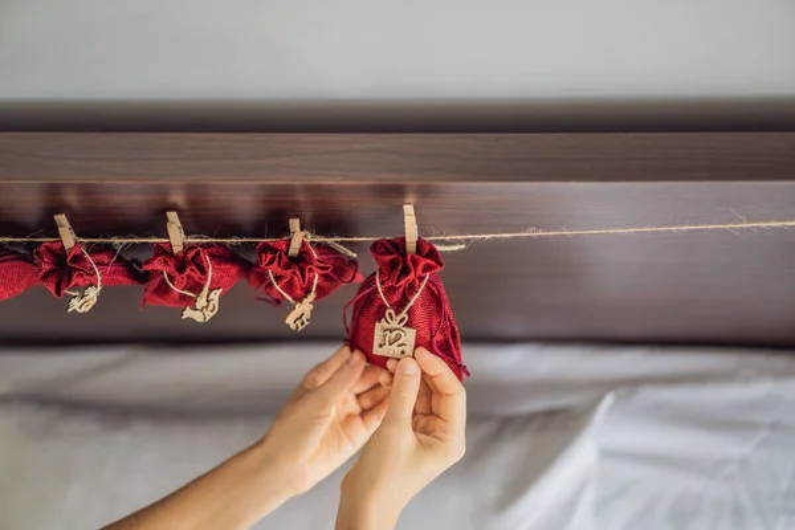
I need to know which is larger in reality, the wooden clothespin at (410, 228) or the red bag with drawstring at (399, 297).
(A) the red bag with drawstring
(B) the wooden clothespin
Answer:
A
the wooden clothespin at (410, 228) how wide
Answer:
0.011 m.
Along the viewing direction, how far away is the red bag with drawstring at (399, 297)?
(A) 0.403 m
(B) 0.216 m
(C) 0.751 m
Answer:
C
